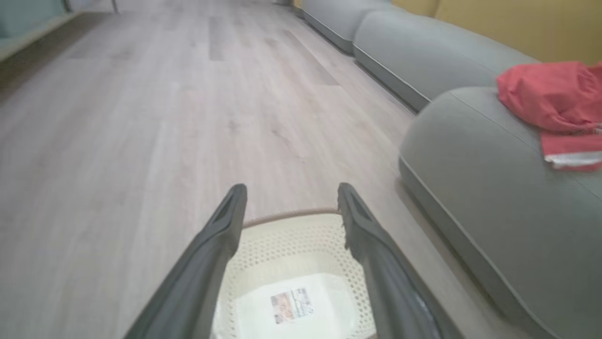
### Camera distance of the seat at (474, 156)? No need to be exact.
50 cm

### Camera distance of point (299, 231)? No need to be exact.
50 cm

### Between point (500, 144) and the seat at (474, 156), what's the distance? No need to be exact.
5 cm

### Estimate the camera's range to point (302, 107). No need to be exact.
113 cm

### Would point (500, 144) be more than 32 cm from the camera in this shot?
yes

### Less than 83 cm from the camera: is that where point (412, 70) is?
no

